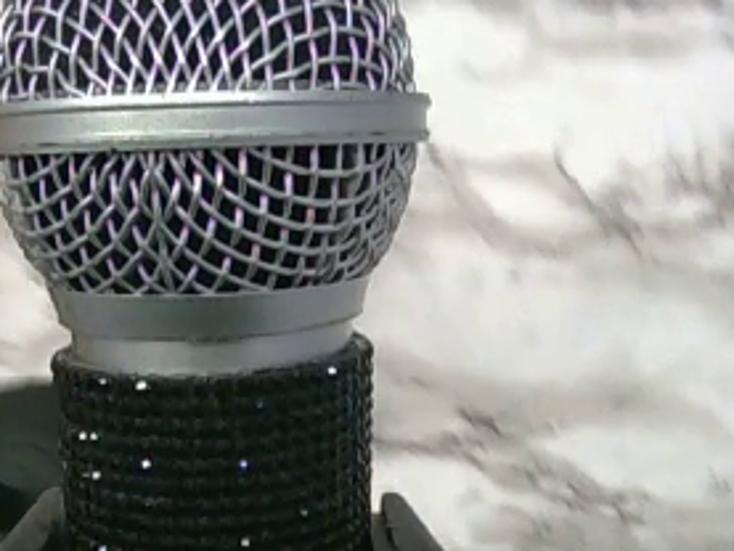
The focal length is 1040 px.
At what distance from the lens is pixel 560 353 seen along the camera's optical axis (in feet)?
1.235

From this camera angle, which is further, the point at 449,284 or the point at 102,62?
the point at 449,284

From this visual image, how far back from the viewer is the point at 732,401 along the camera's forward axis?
1.180ft

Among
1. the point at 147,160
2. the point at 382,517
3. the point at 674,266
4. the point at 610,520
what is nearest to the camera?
the point at 147,160

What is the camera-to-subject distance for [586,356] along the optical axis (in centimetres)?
37.4

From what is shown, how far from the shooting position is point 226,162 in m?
0.102

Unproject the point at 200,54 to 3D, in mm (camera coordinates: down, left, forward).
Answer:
(-21, 16, 103)

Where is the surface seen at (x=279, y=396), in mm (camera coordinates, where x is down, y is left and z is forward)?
(13, 9, 111)

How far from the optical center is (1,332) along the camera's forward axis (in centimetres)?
41.3

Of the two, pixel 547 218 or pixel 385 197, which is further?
pixel 547 218

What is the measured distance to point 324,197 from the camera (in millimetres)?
107

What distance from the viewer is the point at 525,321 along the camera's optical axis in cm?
38.5

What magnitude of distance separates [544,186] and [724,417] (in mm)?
112

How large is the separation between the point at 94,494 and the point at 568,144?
335 mm

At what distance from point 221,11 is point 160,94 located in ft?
0.035

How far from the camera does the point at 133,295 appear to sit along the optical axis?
0.108 m

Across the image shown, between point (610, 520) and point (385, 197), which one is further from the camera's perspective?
point (610, 520)

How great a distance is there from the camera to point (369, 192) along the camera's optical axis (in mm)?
111

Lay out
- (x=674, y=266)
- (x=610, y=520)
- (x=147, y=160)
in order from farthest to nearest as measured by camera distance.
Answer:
(x=674, y=266) > (x=610, y=520) > (x=147, y=160)

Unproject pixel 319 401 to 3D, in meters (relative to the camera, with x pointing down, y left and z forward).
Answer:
(0.014, 0.005, 0.114)

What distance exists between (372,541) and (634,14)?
1.212ft

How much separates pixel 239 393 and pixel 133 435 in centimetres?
1.3

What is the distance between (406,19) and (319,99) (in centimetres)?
37.4
